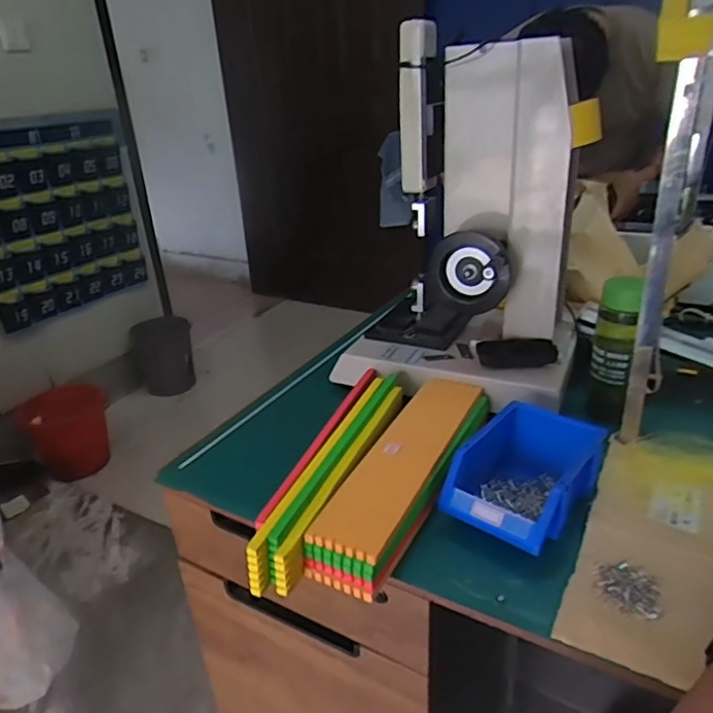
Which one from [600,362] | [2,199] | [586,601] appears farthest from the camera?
[2,199]

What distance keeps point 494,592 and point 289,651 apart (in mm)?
360

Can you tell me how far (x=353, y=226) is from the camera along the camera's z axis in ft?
9.139

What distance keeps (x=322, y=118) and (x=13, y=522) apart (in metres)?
2.011

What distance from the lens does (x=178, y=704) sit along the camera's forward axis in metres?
1.306

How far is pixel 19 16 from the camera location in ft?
5.950

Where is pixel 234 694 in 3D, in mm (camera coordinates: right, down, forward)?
(-204, 563, 963)

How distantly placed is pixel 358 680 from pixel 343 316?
7.661ft

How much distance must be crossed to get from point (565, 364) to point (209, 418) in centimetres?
180.9

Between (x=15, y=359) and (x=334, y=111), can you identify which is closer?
(x=15, y=359)

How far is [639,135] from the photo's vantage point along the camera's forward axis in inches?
46.34

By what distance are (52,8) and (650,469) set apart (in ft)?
7.160

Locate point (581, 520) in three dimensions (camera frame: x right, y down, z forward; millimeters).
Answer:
(256, 186, 658)

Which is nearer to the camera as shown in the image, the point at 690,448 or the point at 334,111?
the point at 690,448

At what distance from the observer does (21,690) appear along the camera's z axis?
3.920 feet

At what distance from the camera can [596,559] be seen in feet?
2.084

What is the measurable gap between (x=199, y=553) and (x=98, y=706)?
77.5 cm

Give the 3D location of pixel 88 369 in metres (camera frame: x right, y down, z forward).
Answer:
(-1.093, 0.054, 2.367)

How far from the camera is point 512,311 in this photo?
88.2 centimetres

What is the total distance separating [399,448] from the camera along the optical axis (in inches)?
28.17

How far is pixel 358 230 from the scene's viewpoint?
2771 millimetres

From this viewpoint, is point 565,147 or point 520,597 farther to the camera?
point 565,147

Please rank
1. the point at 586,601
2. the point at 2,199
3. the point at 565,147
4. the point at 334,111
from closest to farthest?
the point at 586,601 → the point at 565,147 → the point at 2,199 → the point at 334,111
